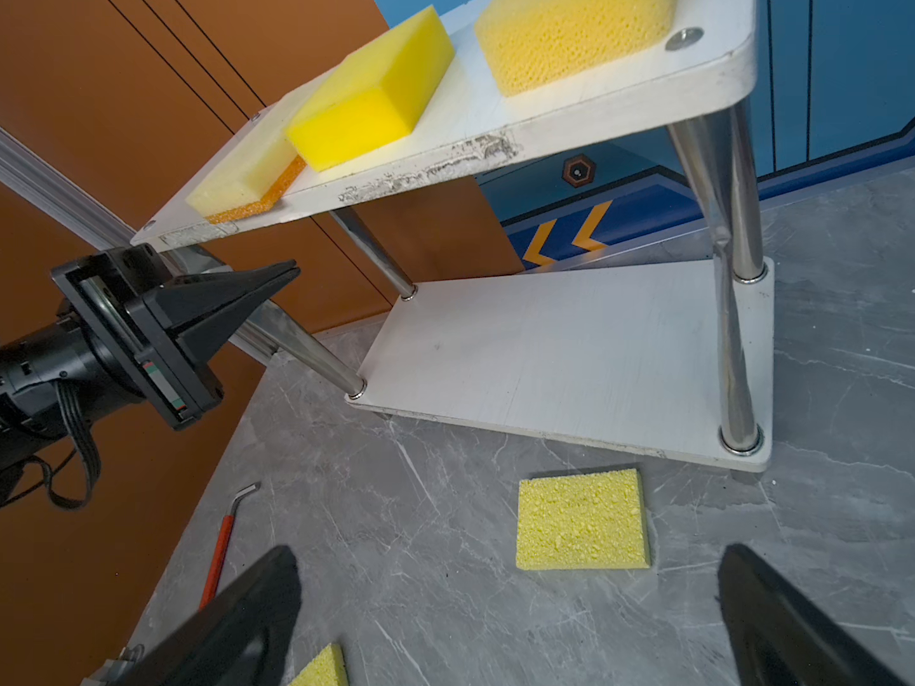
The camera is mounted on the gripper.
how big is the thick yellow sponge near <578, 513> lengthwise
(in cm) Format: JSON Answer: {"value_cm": 12.2}
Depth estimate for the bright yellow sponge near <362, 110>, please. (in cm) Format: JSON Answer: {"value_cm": 20.2}
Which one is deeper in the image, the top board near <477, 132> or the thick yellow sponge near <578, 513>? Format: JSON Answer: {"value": "thick yellow sponge"}
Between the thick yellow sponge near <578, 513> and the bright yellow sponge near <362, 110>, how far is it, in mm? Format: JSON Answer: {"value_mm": 360}
